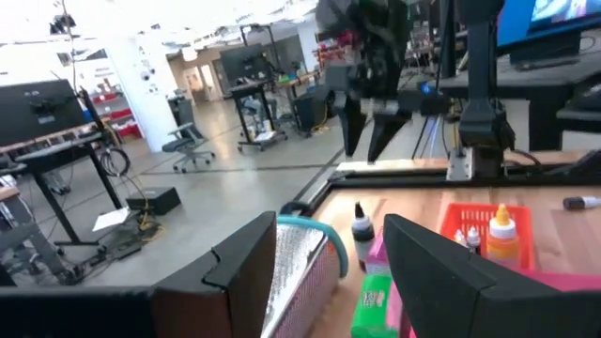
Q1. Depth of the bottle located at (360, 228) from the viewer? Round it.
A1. 0.47 m.

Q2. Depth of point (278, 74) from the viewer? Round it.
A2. 5.23 m.

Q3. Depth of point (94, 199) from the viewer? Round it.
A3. 4.12 m.

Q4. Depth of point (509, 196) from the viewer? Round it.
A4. 0.59 m.

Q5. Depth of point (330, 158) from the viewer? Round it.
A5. 3.61 m.

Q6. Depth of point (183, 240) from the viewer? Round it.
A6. 2.61 m.

